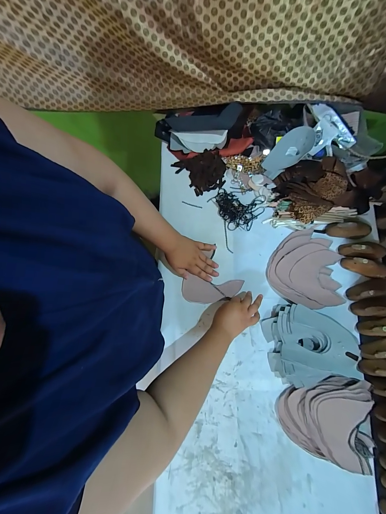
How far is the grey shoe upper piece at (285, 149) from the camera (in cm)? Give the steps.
Edge pixels: (264, 173), (312, 128)
True size ≈ 20.1 cm
Size in pixels = √((312 - 264)² + (173 - 128)²) = 66 px
Focal length ≈ 210 px
Distance = focal length · true size / size in pixels = 210 · 20.1 / 66 = 64.0 cm
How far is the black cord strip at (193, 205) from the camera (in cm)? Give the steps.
Edge pixels: (181, 201), (202, 208)
True size ≈ 6.9 cm
Size in pixels = √((202 - 181)² + (208 - 201)²) = 22 px
Distance = focal length · true size / size in pixels = 210 · 6.9 / 22 = 65.9 cm
